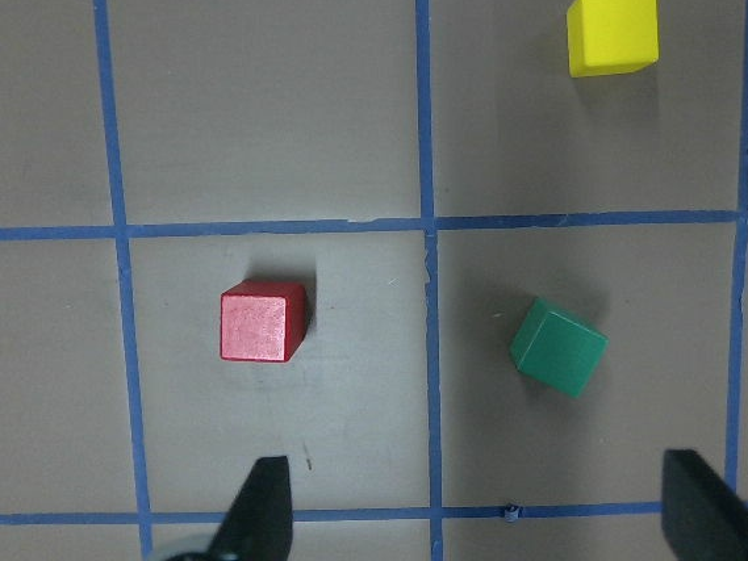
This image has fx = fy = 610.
Lining my fingers up with the red block at column 264, row 323 takes a sideways move of 12.7 centimeters left.
Counting only the direction the gripper points, the red block at column 264, row 323 is ahead of the jaw tips by 26.7 centimeters.
